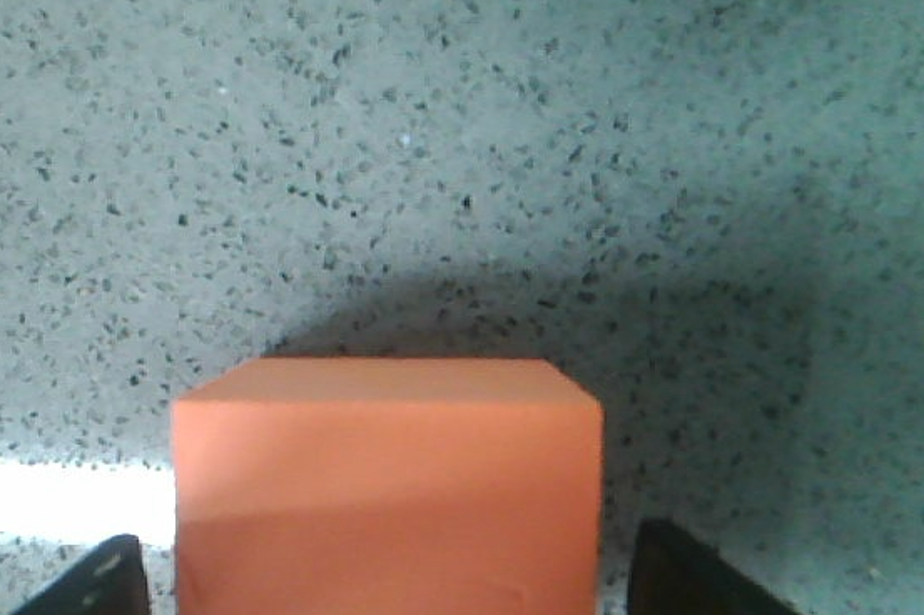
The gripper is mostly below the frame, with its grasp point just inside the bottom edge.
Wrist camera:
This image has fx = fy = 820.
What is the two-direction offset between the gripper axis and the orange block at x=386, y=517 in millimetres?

left: 3, up: 9

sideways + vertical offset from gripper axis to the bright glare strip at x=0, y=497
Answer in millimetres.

left: 88, down: 20

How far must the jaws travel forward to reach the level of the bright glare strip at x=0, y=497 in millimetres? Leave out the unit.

62

